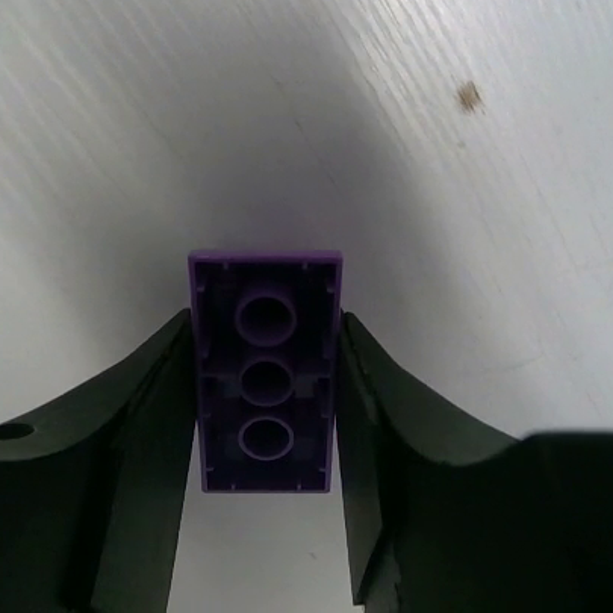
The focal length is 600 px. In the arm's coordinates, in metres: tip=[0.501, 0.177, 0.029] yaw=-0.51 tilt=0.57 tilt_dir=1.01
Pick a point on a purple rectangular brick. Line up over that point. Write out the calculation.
Purple rectangular brick: pixel (265, 371)
Spot straight below the gripper: (269, 324)
Error right in the image ≈ 0.000 m
Error up in the image ≈ -0.004 m
Image right, in the arm's axes = (cos(yaw), sin(yaw)) = (cos(-0.51), sin(-0.51)) = (0.873, -0.488)
Image up, in the arm's axes = (-sin(yaw), cos(yaw)) = (0.488, 0.873)
Move = error right × image right + error up × image up = 0.000 × (0.873, -0.488) + (-0.004) × (0.488, 0.873) = (-0.002, -0.003) m
Goal = tip + move = (0.501, 0.177) + (-0.002, -0.003) = (0.499, 0.174) m
Length of the move = √((-0.002)² + (-0.003)²) = 0.004 m
Already lined up (within 0.02 m)? 0.004 < 0.02, so yes
